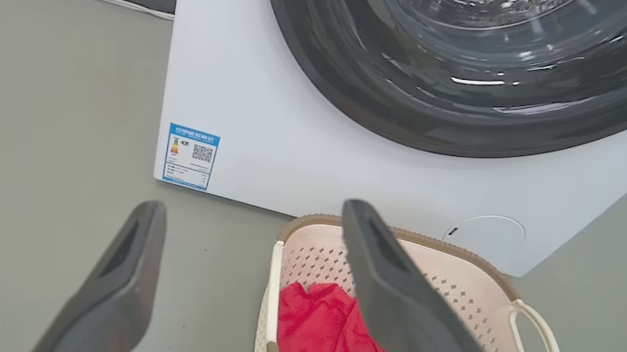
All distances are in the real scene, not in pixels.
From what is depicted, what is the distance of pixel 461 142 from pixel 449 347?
0.523m

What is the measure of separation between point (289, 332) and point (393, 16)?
0.401 meters

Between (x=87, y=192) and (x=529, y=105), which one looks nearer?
(x=529, y=105)

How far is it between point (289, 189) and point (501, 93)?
1.008 ft

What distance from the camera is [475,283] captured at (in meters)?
0.575

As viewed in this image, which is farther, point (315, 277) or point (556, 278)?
point (556, 278)

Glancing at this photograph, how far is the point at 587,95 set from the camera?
0.527 metres

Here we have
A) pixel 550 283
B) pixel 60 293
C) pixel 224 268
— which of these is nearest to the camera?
pixel 60 293

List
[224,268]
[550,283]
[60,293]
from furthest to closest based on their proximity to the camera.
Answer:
1. [550,283]
2. [224,268]
3. [60,293]

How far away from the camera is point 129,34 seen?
1.028 meters

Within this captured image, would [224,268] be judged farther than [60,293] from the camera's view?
Yes

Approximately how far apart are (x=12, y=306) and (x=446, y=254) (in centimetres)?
53.5

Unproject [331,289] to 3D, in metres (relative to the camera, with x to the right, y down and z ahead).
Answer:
(0.025, 0.157, 0.616)

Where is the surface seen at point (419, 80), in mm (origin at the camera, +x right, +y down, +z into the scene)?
(120, -108, 522)

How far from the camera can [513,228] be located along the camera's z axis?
690 millimetres

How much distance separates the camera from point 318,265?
589mm

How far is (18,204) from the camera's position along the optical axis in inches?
23.63

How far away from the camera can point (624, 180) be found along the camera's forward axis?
613 mm

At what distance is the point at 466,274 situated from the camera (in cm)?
57.4

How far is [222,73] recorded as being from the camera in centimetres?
55.2

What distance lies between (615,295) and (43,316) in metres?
0.989

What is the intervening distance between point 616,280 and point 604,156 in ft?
1.567

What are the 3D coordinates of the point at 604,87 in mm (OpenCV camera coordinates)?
(320, -97, 521)
